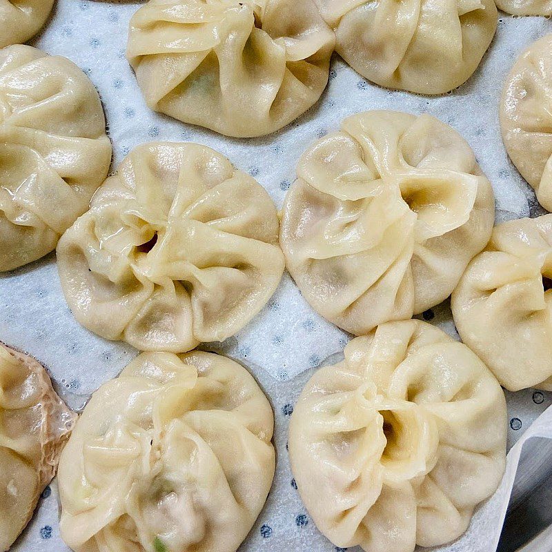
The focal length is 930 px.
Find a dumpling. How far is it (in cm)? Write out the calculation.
Position in the image: (171, 250)
Edges: (67, 301), (270, 200)
Size in the image = sqrt((270 - 67)^2 + (301 - 200)^2) = 227 px
True size ≈ 6.3 cm
Distance from the camera = focal length * true size / size in the image = 930 * 6.3 / 227 = 25.8 cm
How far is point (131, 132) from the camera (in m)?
0.278
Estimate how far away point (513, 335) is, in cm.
25.1
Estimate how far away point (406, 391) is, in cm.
24.1
